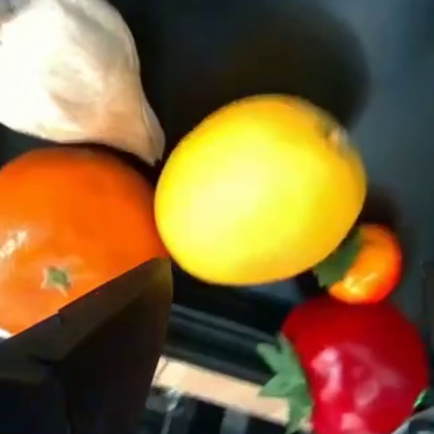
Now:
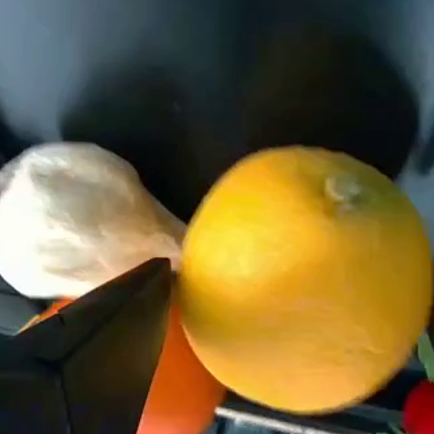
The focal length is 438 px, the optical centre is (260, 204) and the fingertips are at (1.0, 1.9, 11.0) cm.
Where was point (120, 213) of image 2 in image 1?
[123, 69]
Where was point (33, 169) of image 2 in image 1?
out of view
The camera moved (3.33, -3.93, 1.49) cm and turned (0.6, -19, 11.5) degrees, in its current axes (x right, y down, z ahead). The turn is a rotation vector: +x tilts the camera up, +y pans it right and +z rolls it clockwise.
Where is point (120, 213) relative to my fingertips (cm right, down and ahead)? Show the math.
In image 1: (123, 69)
Lens distortion: small
Without the rotation = (123, 69) rotated by (-0.6, 19, -11.5) degrees = (250, 95)
Parallax in x = 250 - 120 = 130 px
Pixels from centre = 250 - 260 = -10 px
Depth = (focal length × move right - pixels from centre × move ahead) / parallax = (438 × 3.33 - (-10) × 1.49) / 130 = (1458.54 - (-14.9)) / 130 = 1473.44 / 130 = 11.3 cm
Right of the camera = (x - centre x) × depth / focal length = (120 - 260) × 11.3 / 438 = -3.6 cm
Down from the camera = (y - centre y) × depth / focal length = (213 - 204) × 11.3 / 438 = 0.2 cm
Offset = (right, down, depth) - fingertips = (-3.6, 0.2, 11.3) - (1.0, 1.9, 11.0) = (-4.6, -1.7, 0.3) cm
Between the fingers? maybe
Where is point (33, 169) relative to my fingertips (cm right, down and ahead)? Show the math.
In image 1: out of view, so can't triangulate
Depth ≈ 10.7 cm
Right of the camera = (x - centre x) × depth / focal length = (33 - 260) × 10.7 / 438 = -5.5 cm
Down from the camera = (y - centre y) × depth / focal length = (169 - 204) × 10.7 / 438 = -0.9 cm
Offset = (right, down, depth) - fingertips = (-5.5, -0.9, 10.7) - (1.0, 1.9, 11.0) = (-6.5, -2.8, -0.3) cm
Between the fingers? no
